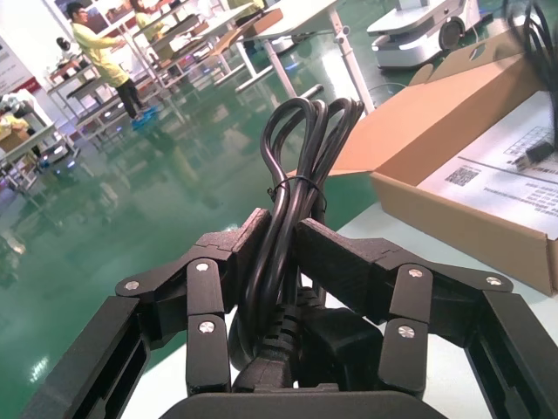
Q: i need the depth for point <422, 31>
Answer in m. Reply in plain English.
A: 2.34 metres from the camera.
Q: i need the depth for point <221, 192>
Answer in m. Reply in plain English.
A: 2.63 metres from the camera.
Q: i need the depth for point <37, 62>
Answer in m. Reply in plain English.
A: 5.37 metres from the camera.
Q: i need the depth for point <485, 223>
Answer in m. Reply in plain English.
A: 0.29 metres from the camera.
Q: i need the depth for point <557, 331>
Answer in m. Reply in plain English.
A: 0.26 metres from the camera.
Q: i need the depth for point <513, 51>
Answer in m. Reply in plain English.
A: 0.46 metres from the camera.
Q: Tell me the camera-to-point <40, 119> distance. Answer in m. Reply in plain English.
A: Point <40, 119> sits about 5.37 metres away.
